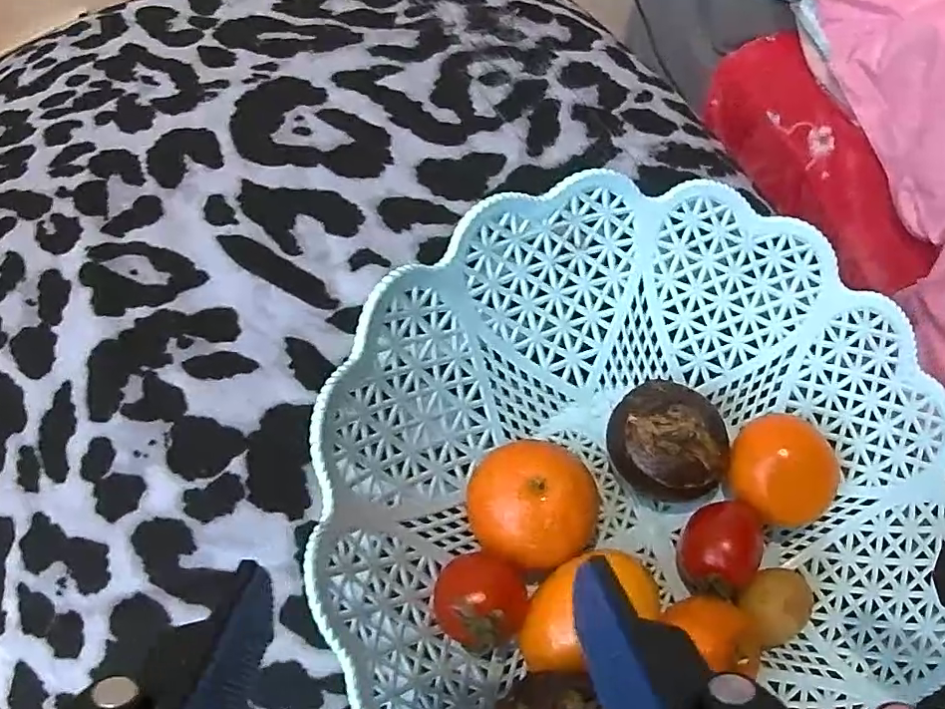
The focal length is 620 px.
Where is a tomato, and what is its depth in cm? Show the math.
Location: (480, 597)
Endpoints: (436, 579), (523, 622)
Size in the image = √((523 - 436)² + (622 - 579)²) = 97 px
Physical size ≈ 2.7 cm
Depth = focal length × physical size / size in the image = 620 × 2.7 / 97 = 17.3 cm
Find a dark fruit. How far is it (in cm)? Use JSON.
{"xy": [664, 435], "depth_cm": 18.3}
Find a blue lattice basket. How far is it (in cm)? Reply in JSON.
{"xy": [575, 295], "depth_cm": 20.8}
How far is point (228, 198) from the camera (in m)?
0.246
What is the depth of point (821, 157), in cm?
82.6
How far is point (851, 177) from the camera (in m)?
0.786
